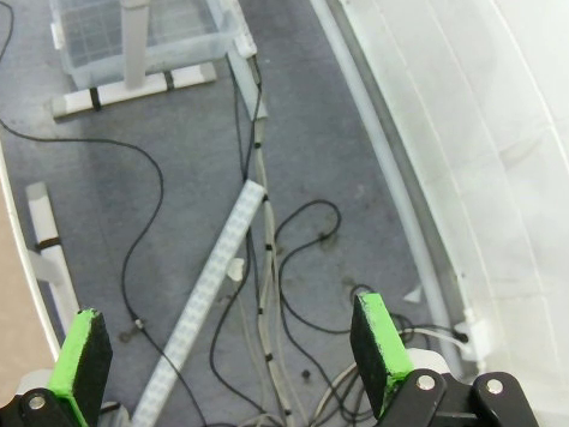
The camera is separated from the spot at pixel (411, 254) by 1.38 m.
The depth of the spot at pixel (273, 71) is 1.35 m.
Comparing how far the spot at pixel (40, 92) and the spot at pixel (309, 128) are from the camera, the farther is the spot at pixel (309, 128).
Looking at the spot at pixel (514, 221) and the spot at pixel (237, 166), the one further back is the spot at pixel (237, 166).
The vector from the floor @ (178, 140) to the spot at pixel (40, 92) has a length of 0.45 m.
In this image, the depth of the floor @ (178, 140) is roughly 1.21 m.
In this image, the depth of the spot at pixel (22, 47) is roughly 1.11 m.
